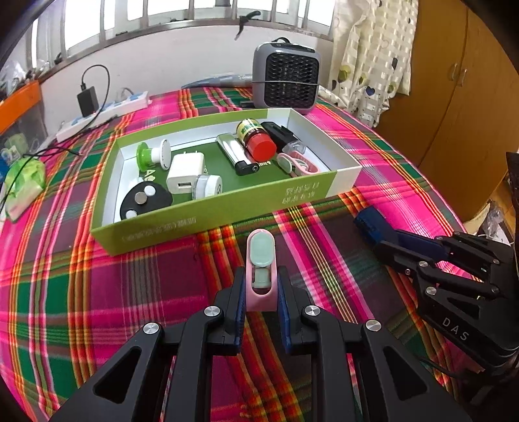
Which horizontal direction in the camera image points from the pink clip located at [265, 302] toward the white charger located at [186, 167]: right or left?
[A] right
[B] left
B
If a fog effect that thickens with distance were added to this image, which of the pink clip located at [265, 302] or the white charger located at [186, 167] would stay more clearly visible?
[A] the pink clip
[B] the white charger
A
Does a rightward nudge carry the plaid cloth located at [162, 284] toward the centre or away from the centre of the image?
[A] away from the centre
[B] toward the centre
B
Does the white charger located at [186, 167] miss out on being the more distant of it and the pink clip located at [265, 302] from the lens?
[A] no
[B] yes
A
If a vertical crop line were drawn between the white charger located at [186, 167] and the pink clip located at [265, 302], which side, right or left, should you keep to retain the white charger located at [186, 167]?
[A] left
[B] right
A
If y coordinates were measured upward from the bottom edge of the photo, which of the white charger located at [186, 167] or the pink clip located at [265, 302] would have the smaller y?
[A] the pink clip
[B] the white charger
A
